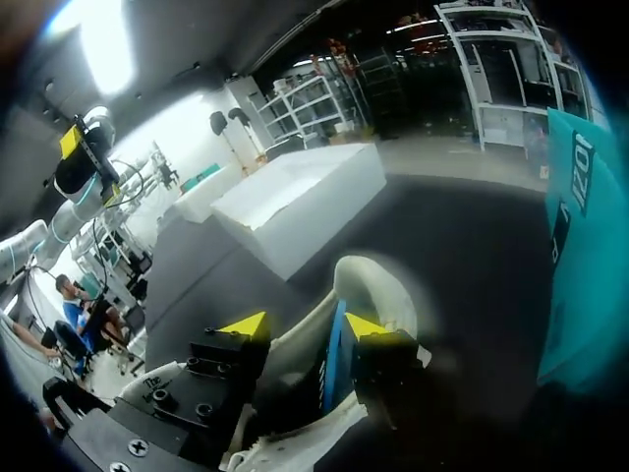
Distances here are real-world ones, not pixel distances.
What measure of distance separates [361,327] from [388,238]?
0.746ft

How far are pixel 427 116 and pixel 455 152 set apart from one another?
1937 millimetres

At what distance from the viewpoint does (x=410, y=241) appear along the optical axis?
0.27 meters

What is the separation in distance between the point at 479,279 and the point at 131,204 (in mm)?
3456

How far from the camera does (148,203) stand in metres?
3.06

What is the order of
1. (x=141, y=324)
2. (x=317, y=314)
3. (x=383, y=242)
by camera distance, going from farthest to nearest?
1. (x=141, y=324)
2. (x=383, y=242)
3. (x=317, y=314)

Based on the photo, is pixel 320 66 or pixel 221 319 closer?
pixel 221 319

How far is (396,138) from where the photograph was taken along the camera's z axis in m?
2.97

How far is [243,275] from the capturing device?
1.256ft

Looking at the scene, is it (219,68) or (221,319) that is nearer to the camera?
(221,319)

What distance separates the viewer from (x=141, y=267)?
2378 mm

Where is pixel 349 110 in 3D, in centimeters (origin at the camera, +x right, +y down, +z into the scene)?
(64.9, -199.5, 279.7)

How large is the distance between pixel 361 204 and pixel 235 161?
4.38 m

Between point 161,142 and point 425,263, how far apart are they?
15.333 feet

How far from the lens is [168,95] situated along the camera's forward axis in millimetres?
2893

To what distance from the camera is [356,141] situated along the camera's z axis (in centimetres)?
293.3

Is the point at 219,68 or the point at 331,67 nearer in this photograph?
the point at 331,67

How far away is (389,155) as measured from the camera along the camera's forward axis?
2.49 meters

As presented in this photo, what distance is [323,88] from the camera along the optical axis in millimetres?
2939

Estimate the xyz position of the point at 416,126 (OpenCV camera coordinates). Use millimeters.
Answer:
(1982, -2032, 3042)

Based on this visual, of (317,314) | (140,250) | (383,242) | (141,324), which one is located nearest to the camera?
(317,314)

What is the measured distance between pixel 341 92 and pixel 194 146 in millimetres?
3034

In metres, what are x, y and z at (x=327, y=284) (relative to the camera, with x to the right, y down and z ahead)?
(0.027, 0.065, 0.277)
